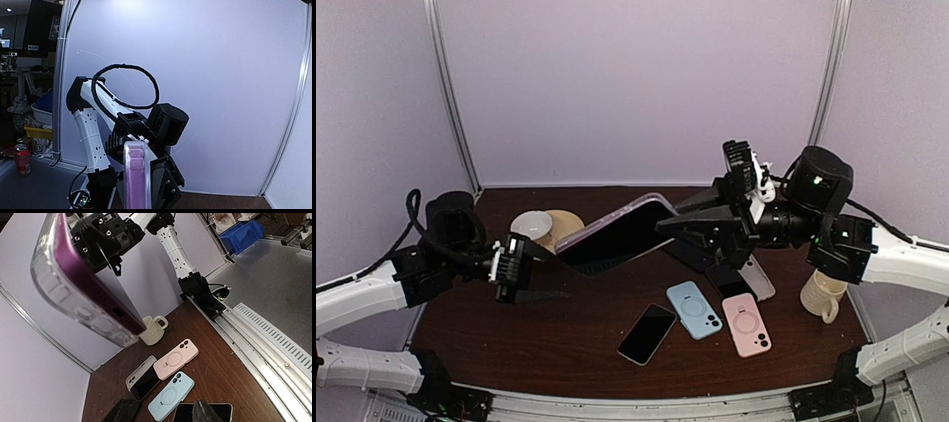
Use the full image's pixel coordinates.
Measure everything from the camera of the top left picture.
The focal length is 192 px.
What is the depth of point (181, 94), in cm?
69.4
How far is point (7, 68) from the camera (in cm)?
328.2
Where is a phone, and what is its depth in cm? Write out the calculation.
Location: (137, 196)
Endpoints: (125, 200), (151, 199)
Apparent span = sqrt((151 - 125)^2 + (200 - 199)^2) = 26 px
Physical span: about 1.0 cm
Depth = focal length * physical span / apparent span = 192 * 1.0 / 26 = 7.4 cm
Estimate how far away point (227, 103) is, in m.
0.691
